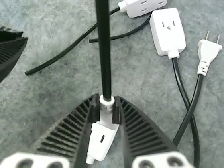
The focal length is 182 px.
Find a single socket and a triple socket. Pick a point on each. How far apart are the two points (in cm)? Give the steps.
Single socket: pixel (168, 29), depth: about 20.3 cm
Triple socket: pixel (143, 1), depth: about 20.4 cm
Offset in the image plane: about 4.2 cm
Depth offset = 20.4 - 20.3 = 0.1 cm
Total distance = sqrt(offset in the image plane^2 + depth offset^2) = sqrt(4.2^2 + 0.1^2) = 4.2 cm
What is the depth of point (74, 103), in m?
0.201
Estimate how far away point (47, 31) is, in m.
0.231
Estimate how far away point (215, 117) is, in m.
0.194
